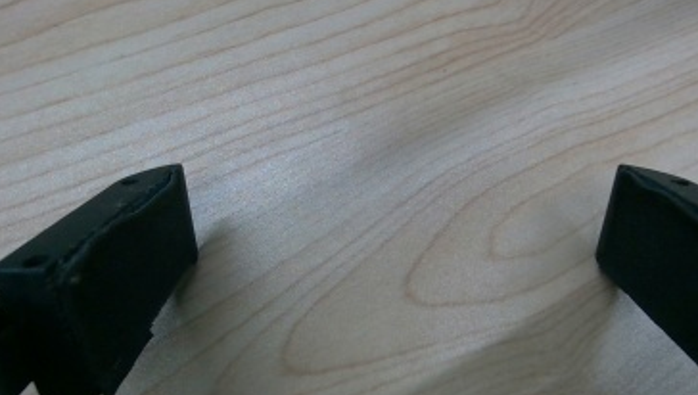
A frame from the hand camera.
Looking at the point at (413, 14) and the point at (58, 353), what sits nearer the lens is the point at (58, 353).
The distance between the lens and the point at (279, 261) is 9.7 cm.
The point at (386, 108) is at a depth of 11.0 cm.
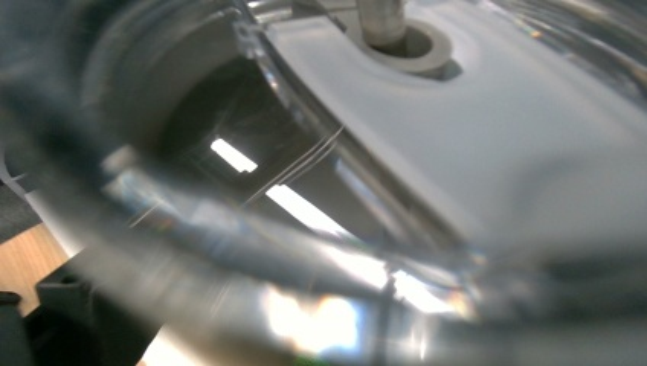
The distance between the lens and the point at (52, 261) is 41.7 cm.
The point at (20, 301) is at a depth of 38.2 cm.
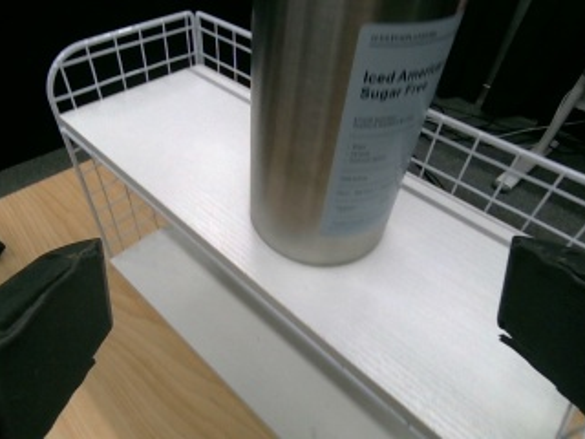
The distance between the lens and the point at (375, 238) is 23.5 cm.
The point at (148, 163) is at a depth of 28.6 cm.
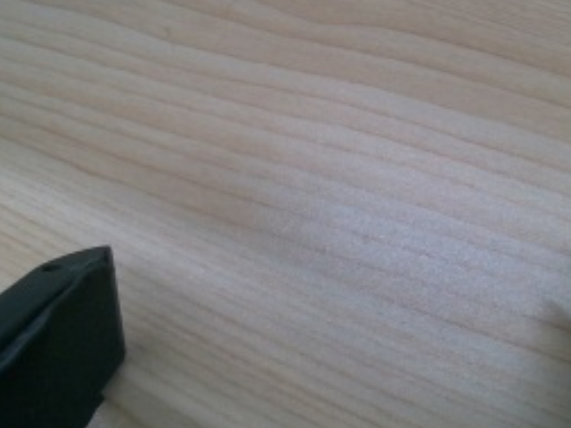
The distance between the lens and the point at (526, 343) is 9.4 cm.
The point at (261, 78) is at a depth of 13.0 cm.
